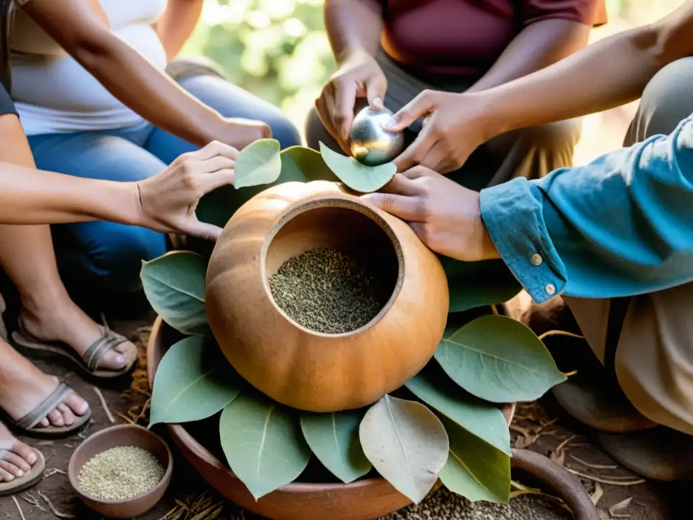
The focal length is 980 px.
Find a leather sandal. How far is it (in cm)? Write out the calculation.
Pixel: (70, 354)
Edge pixels: (11, 339), (135, 361)
Size in pixels = √((135 − 11)² + (361 − 339)²) = 126 px
Actual size ≈ 17.8 cm
Distance = focal length × actual size ÷ size in pixels = 980 × 17.8 ÷ 126 = 138.4 cm
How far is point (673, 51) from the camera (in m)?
1.193
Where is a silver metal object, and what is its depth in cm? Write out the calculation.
Pixel: (374, 138)
Edge pixels: (365, 108), (383, 164)
Size in pixels = √((383 − 365)² + (164 − 108)²) = 59 px
Actual size ≈ 6.9 cm
Distance = focal length × actual size ÷ size in pixels = 980 × 6.9 ÷ 59 = 114.6 cm
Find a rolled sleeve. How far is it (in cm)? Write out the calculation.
Pixel: (524, 237)
Edge pixels: (499, 185), (550, 297)
Size in pixels = √((550 − 499)² + (297 − 185)²) = 123 px
Actual size ≈ 13.7 cm
Distance = focal length × actual size ÷ size in pixels = 980 × 13.7 ÷ 123 = 109.2 cm
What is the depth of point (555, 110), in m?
1.244
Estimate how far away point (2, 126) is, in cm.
125.5
